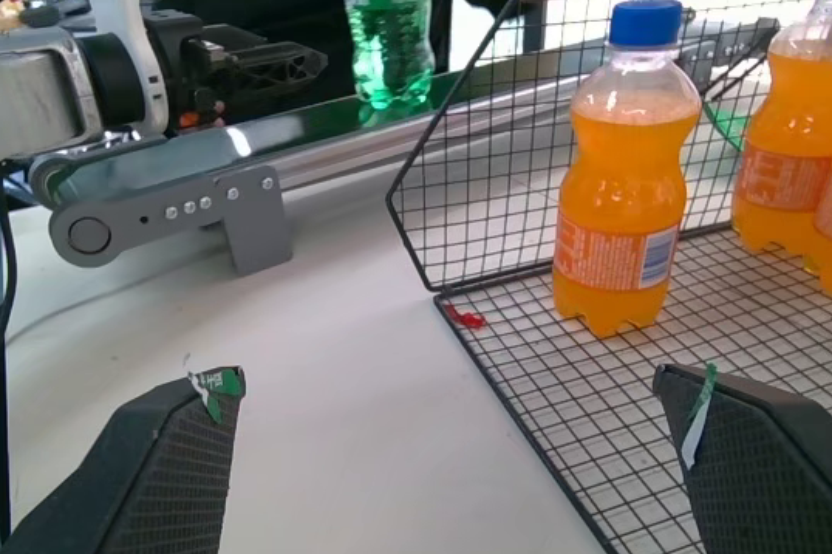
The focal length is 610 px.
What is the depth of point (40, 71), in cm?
31.3
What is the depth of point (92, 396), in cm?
32.9
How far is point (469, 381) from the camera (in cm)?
31.2
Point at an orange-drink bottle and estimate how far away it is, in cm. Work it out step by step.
Pixel: (617, 211)
Edge pixels: (573, 159), (684, 176)
Apparent span = sqrt((684 - 573)^2 + (176 - 159)^2) = 112 px
Physical span ≈ 5.1 cm
Depth = focal length * physical span / apparent span = 610 * 5.1 / 112 = 27.8 cm
